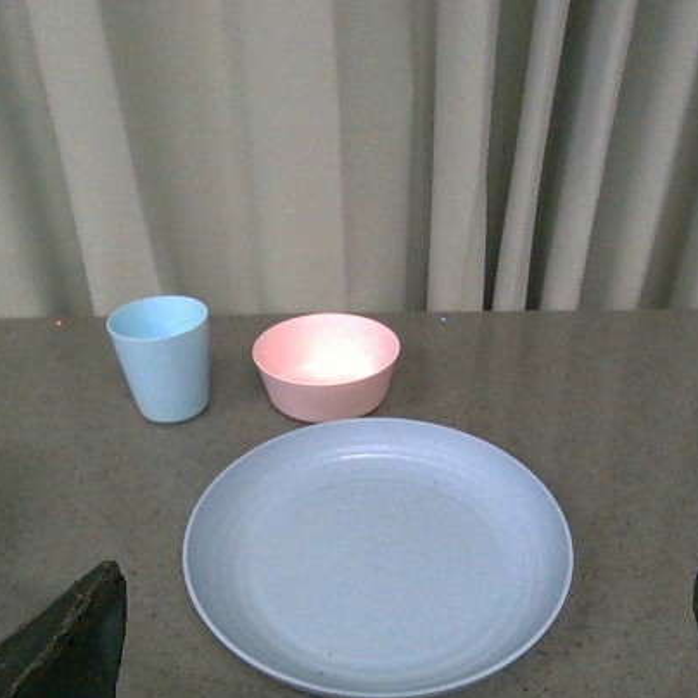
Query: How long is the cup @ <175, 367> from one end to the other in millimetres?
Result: about 103 millimetres
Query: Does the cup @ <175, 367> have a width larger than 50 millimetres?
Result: yes
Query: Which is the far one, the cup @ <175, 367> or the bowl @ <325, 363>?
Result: the bowl
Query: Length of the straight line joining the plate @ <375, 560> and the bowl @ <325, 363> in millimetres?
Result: about 238 millimetres
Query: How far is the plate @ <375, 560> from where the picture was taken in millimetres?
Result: about 416 millimetres
